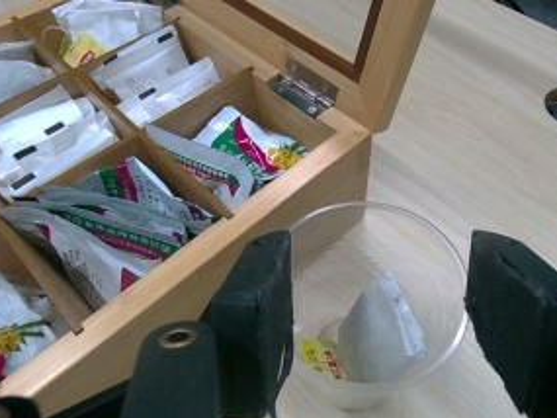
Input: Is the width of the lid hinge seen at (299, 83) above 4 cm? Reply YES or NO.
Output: NO.
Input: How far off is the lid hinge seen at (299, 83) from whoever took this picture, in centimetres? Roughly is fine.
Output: The lid hinge seen at (299, 83) sits 23 cm from the camera.
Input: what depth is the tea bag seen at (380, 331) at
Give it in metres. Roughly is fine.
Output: From where the picture was taken, the tea bag seen at (380, 331) is about 0.18 m away.
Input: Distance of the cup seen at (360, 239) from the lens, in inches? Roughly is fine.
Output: The distance between the lens and the cup seen at (360, 239) is 7 in.
